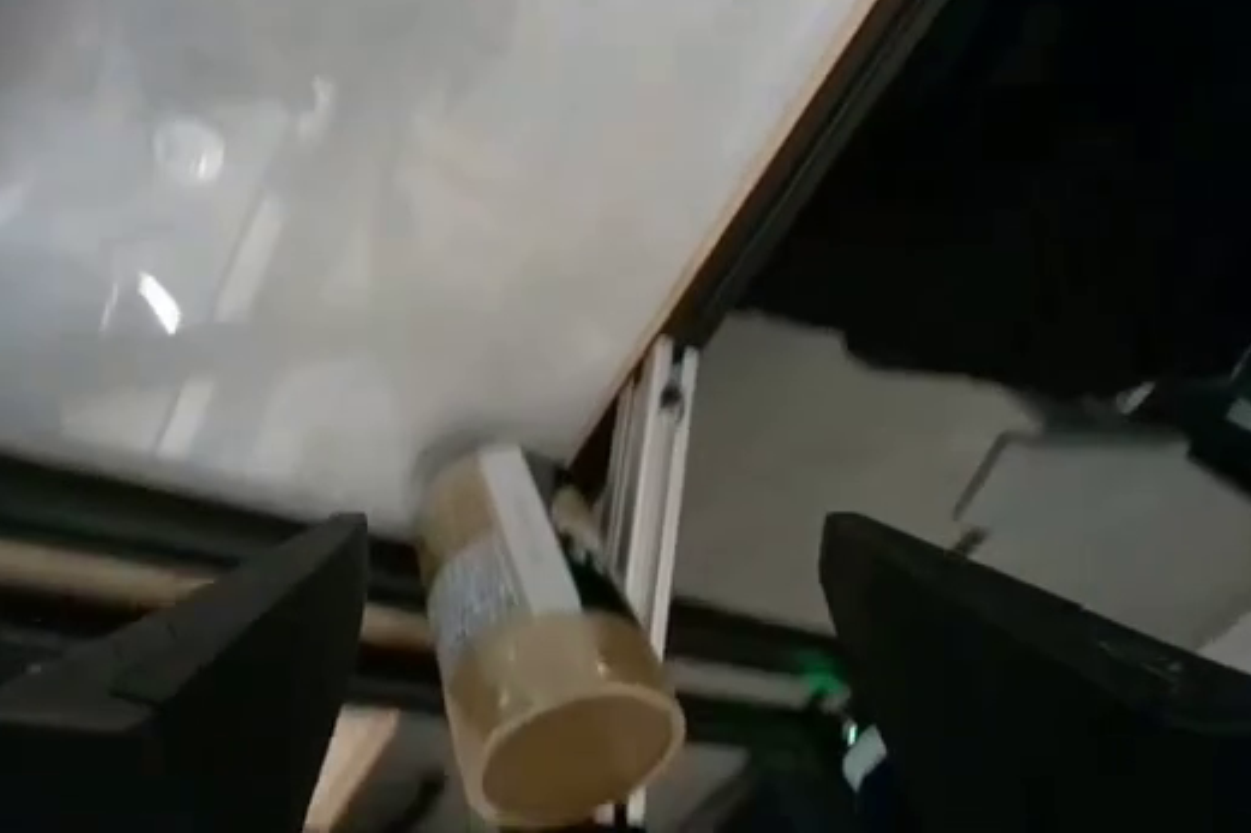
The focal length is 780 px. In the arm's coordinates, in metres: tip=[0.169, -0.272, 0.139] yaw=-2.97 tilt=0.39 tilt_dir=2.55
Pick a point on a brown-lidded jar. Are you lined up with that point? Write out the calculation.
Brown-lidded jar: at (527, 642)
Spot straight below the gripper: (422, 204)
Error right in the image ≈ 0.002 m
Error up in the image ≈ -0.080 m
Image right, in the arm's axes = (cos(yaw), sin(yaw)) = (cos(-2.97), sin(-2.97)) = (-0.985, -0.171)
Image up, in the arm's axes = (-sin(yaw), cos(yaw)) = (0.171, -0.985)
Move = error right × image right + error up × image up = 0.002 × (-0.985, -0.171) + (-0.080) × (0.171, -0.985) = (-0.016, 0.078) m
Target = tip + move = (0.169, -0.272) + (-0.016, 0.078) = (0.153, -0.194) m
Distance to move = √((-0.016)² + 0.078²) = 0.080 m
Lined up (within 0.02 m)? 0.080 ≥ 0.02, so no
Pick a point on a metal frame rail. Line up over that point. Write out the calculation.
Metal frame rail: at (647, 483)
Spot straight below the gripper: (422, 204)
Error right in the image ≈ 0.061 m
Error up in the image ≈ -0.090 m
Image right, in the arm's axes = (cos(yaw), sin(yaw)) = (cos(-2.97), sin(-2.97)) = (-0.985, -0.171)
Image up, in the arm's axes = (-sin(yaw), cos(yaw)) = (0.171, -0.985)
Move = error right × image right + error up × image up = 0.061 × (-0.985, -0.171) + (-0.090) × (0.171, -0.985) = (-0.075, 0.078) m
Target = tip + move = (0.169, -0.272) + (-0.075, 0.078) = (0.094, -0.194) m
Distance to move = √((-0.075)² + 0.078²) = 0.108 m
Already lined up (within 0.02 m)? 0.108 ≥ 0.02, so no
